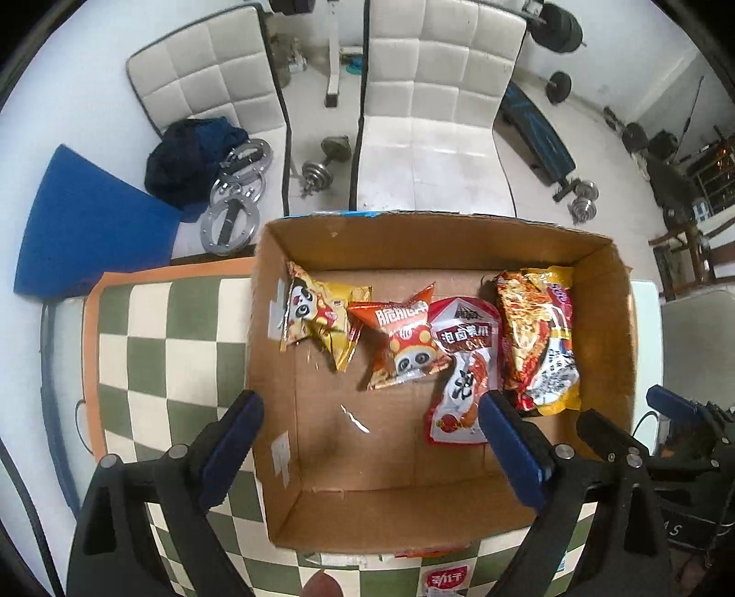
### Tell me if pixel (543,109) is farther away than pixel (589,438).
Yes.

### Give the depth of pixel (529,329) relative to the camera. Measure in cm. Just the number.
25

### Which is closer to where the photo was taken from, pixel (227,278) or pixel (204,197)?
pixel (227,278)

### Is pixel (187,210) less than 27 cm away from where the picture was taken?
No.

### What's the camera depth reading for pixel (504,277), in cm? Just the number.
27

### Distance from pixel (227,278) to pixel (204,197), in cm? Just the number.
50

